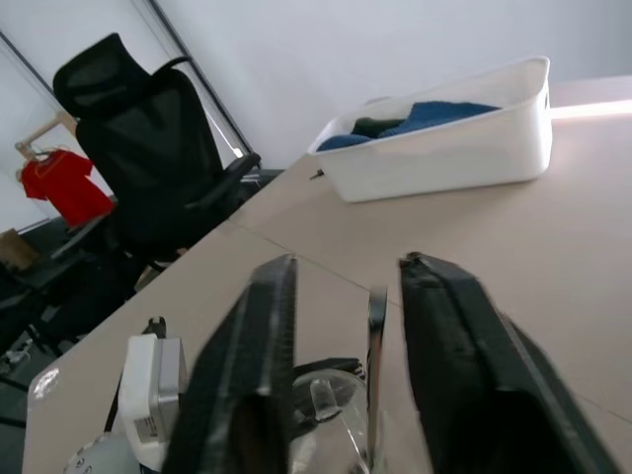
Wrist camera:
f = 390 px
Work out how far the spot at (284,185) is from the camera's viewpoint. Measure in centimetres. Just the number. -> 70.4
Which sits closer to the camera, the spot at (429,287) or the spot at (485,83), in this frame? -> spot at (429,287)
i need the depth for the spot at (172,362)
Measure in centimetres. Just the number. -> 16.6
In terms of distance to the camera, which is greater: the spot at (474,310) or the spot at (528,184)? -> spot at (528,184)
Is the spot at (528,114) more than 20 centimeters from where the picture was taken? -> Yes.
